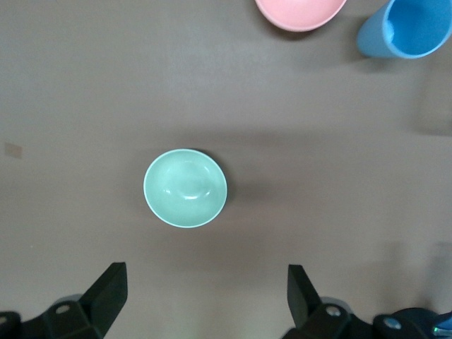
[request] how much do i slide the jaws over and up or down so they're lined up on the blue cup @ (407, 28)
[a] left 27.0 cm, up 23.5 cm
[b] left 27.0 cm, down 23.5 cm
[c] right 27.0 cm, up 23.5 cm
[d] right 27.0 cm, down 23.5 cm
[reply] [c] right 27.0 cm, up 23.5 cm
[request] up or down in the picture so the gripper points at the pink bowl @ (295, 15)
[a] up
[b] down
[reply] [a] up
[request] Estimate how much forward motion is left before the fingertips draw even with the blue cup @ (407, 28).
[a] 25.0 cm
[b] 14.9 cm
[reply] [a] 25.0 cm
